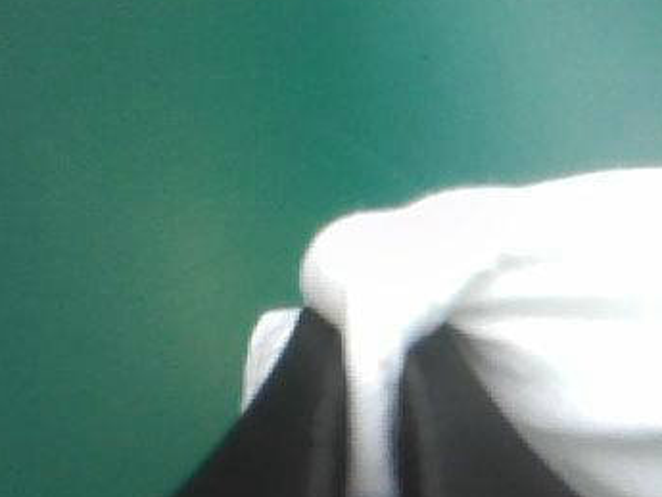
camera depth of the surface at x=367, y=194 (m) = 0.38
depth of the surface at x=248, y=238 (m) = 0.39
farther-by the surface at x=162, y=125 vs the surface at x=271, y=484 (m) = 0.35
which nearer the surface at x=444, y=428 or the surface at x=116, y=194 = surface at x=444, y=428
estimated depth of the surface at x=256, y=281 (m) = 0.38
estimated 3D distance, the surface at x=444, y=428 to the surface at x=162, y=125 (m) = 0.36
